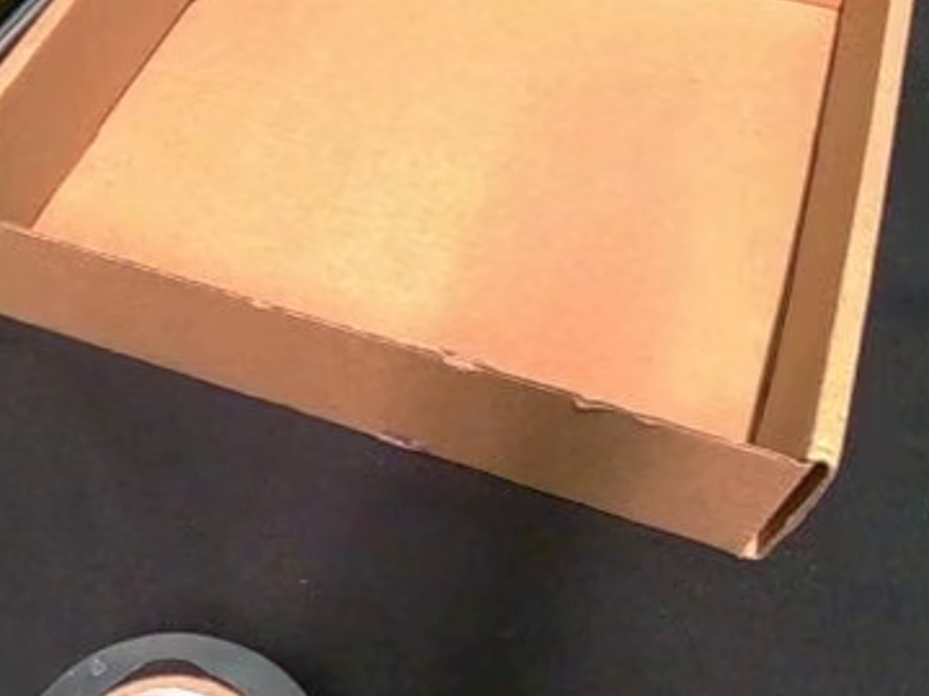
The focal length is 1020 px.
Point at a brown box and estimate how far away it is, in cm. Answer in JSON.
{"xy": [460, 137], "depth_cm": 28.3}
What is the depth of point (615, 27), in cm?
30.8
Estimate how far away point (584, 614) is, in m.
0.210
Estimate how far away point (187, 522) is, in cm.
22.4
